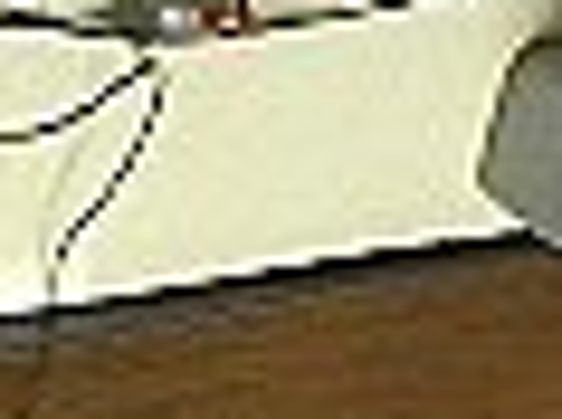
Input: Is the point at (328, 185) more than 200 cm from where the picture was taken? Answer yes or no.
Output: no
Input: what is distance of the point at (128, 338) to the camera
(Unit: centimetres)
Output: 94.8 cm
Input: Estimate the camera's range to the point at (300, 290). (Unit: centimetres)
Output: 105.0 cm
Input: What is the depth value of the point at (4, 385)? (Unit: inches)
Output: 35.0 in
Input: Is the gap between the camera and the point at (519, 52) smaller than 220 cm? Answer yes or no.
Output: yes
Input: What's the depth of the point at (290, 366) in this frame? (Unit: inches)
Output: 43.1 in
